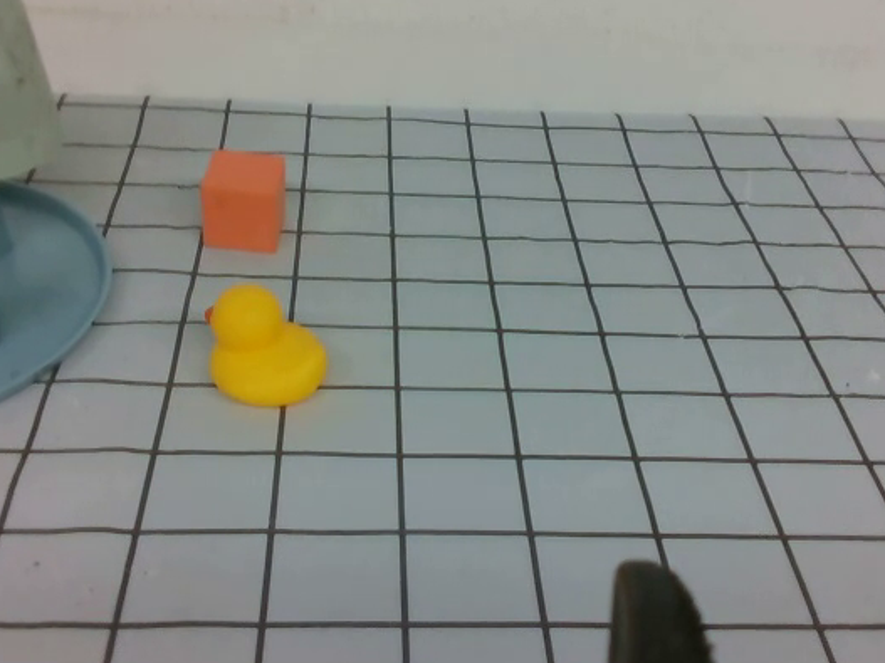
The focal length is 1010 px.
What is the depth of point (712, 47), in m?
0.561
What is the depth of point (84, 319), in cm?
41.0
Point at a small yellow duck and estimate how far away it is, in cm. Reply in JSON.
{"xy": [267, 363], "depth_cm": 38.2}
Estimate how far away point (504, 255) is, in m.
0.474
